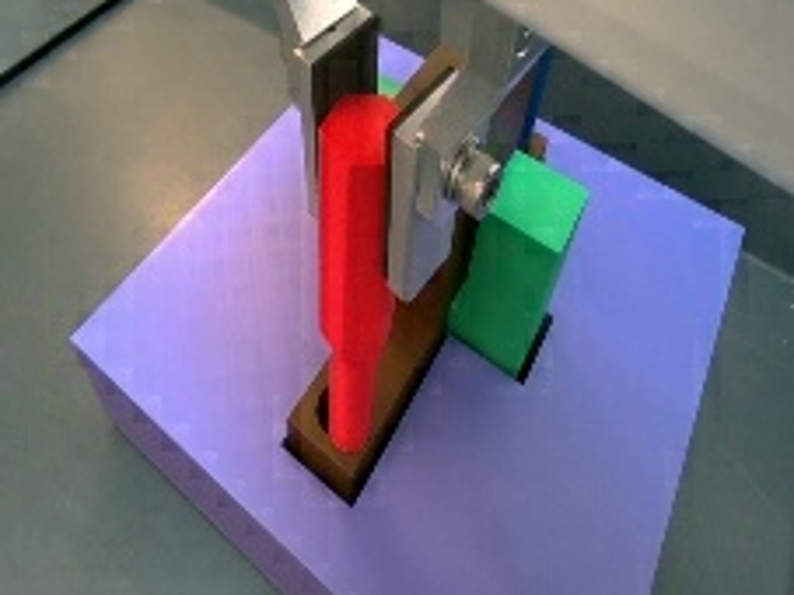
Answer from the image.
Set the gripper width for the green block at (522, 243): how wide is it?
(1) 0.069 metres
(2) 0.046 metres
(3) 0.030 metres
3

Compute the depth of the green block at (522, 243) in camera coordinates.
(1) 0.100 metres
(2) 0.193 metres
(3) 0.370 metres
2

